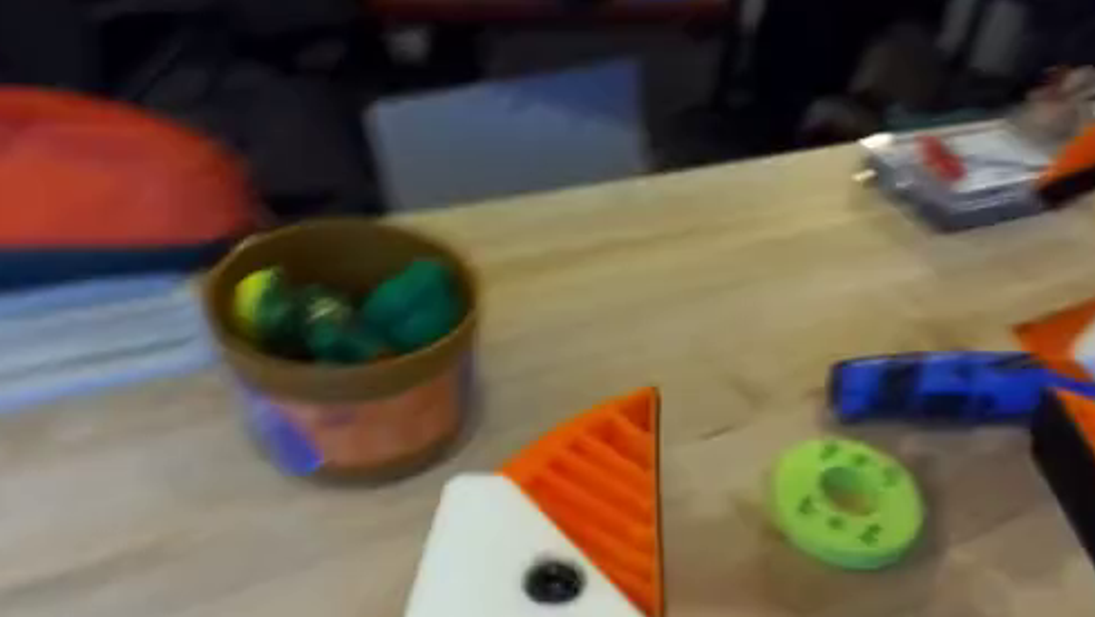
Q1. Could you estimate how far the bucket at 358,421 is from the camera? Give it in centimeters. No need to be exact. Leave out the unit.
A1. 41

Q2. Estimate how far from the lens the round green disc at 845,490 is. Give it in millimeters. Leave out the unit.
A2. 500

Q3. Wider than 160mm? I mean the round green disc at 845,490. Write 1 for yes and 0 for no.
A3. 0

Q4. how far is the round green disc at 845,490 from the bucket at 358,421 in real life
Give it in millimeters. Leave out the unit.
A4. 285

